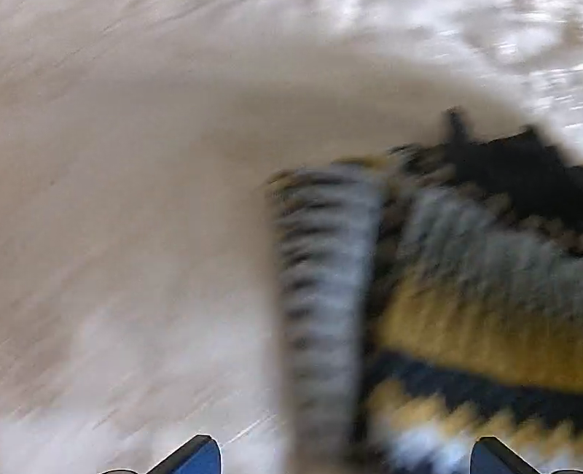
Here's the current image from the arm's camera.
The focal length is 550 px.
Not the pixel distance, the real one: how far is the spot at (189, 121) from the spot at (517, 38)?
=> approx. 31.9 cm
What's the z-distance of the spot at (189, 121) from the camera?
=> approx. 28.6 cm
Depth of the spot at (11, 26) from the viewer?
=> approx. 32.9 cm
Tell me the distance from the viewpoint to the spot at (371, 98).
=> approx. 32.6 cm
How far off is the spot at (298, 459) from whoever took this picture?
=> approx. 18.9 cm
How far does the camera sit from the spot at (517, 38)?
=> approx. 43.7 cm
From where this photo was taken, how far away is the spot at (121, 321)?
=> approx. 20.8 cm
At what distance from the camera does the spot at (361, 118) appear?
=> approx. 31.1 cm
